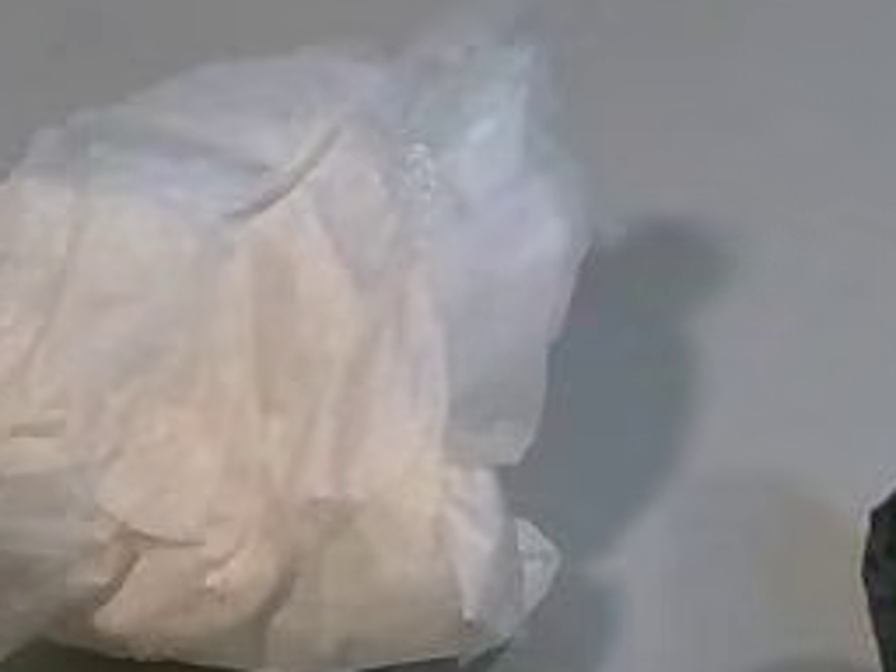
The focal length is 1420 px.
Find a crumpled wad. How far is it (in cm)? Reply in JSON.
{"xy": [218, 400], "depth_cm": 10.8}
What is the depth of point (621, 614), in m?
0.126
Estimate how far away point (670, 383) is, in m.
0.149
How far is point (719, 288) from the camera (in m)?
0.161
